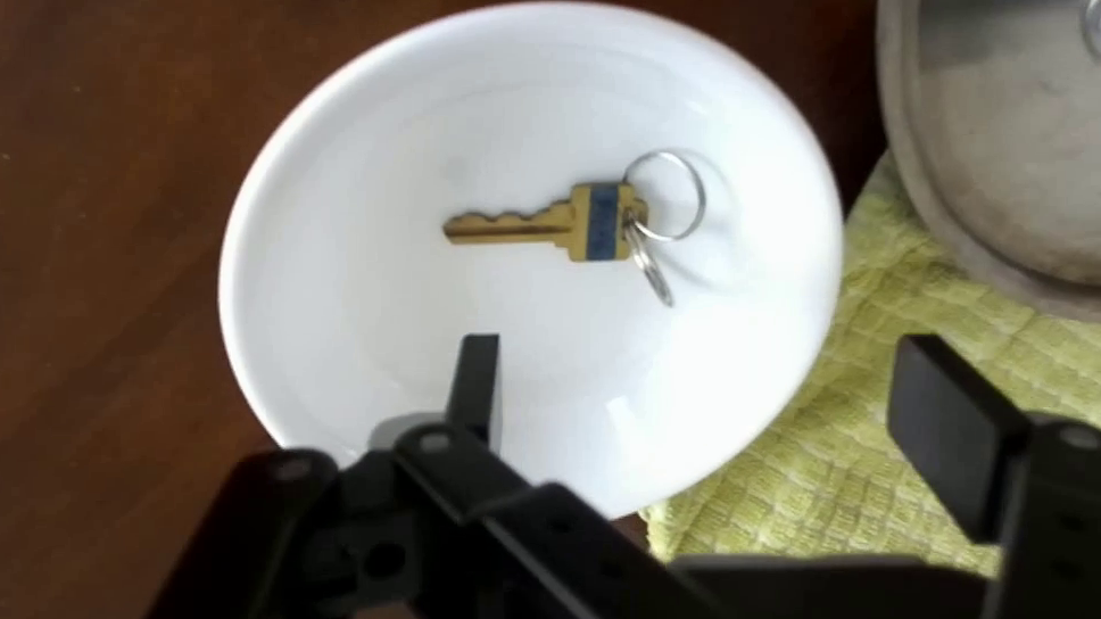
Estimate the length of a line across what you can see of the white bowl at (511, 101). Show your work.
Physical span ≈ 12.7 cm
Edges: (241, 189), (834, 304)
Span in pixels = √((834 − 241)² + (304 − 189)²) = 604 px
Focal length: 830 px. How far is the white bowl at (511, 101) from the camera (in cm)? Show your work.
Depth = focal length × physical span / span in pixels = 830 × 12.7 / 604 = 17.5 cm
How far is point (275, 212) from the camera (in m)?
0.156
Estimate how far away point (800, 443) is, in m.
0.242
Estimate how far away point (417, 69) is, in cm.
15.0
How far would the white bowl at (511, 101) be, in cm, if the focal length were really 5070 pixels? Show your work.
Depth = focal length × physical span / span in pixels = 5070 × 12.7 / 604 = 106.6 cm
